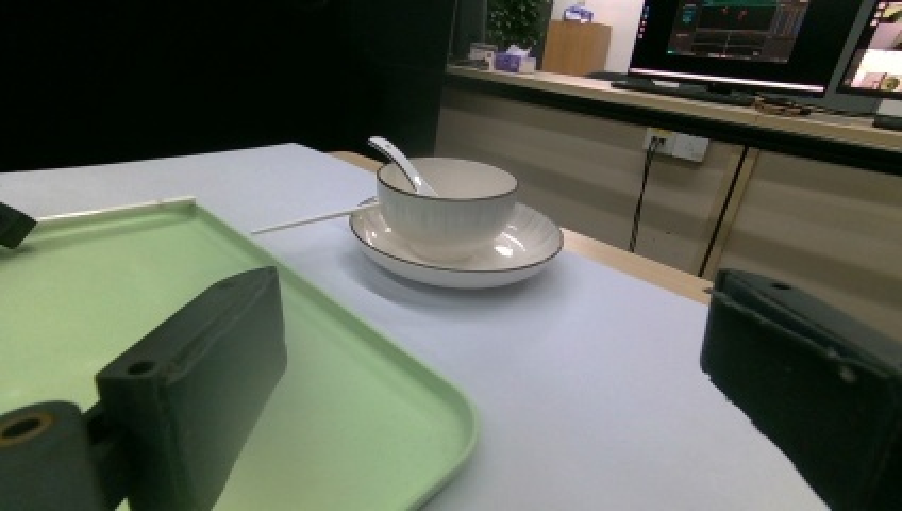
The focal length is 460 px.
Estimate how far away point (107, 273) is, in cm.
32.0
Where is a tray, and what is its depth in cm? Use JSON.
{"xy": [362, 441], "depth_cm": 21.4}
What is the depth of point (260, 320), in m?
0.078
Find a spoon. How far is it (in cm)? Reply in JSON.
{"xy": [383, 145], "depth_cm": 39.8}
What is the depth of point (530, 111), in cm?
169.5
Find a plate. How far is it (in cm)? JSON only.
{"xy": [528, 243], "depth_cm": 40.6}
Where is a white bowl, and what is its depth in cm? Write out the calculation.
Location: (445, 224)
Edge pixels: (381, 209), (511, 209)
Apparent span = 511 - 381 = 130 px
Real span ≈ 9.8 cm
Depth = focal length × real span / apparent span = 460 × 9.8 / 130 = 34.7 cm
